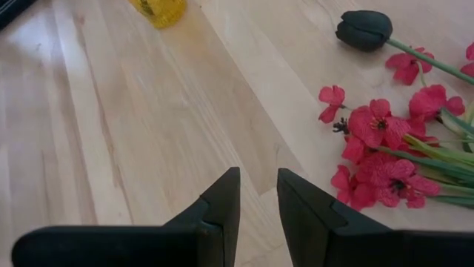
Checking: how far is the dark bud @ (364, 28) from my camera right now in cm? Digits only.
21.1
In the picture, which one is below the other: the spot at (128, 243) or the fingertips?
the spot at (128, 243)
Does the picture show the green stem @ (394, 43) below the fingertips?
no
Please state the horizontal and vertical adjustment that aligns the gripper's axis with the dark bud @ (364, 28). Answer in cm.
right: 10.2; up: 7.0
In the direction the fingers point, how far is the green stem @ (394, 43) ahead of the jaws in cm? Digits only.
12.9
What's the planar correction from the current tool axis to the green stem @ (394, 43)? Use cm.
right: 12.7; up: 5.8
